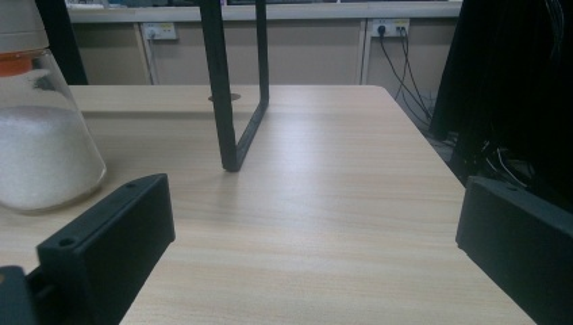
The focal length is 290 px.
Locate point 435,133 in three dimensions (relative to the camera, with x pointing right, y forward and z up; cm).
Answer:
(70.6, 138.1, 13.7)

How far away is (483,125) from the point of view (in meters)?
1.11

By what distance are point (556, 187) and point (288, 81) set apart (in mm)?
1208

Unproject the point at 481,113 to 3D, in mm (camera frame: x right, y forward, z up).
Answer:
(725, 1082, 183)

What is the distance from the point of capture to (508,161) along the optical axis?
1189 mm

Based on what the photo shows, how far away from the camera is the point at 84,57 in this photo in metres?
1.60

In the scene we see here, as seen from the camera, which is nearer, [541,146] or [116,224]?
[116,224]

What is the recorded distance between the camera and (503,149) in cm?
120.8

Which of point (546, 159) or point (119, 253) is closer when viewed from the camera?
point (119, 253)

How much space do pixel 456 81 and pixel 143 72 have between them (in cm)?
155.6

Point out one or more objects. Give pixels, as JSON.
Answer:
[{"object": "shelf leg", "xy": [220, 96]}]

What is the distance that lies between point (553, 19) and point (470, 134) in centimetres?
42.5

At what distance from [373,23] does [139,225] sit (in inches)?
61.08

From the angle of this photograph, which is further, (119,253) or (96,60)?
(96,60)

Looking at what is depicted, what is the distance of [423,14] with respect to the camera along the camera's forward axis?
4.464 feet

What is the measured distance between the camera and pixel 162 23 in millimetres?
1477

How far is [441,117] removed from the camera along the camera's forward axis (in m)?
1.33

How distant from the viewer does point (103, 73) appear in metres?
1.64
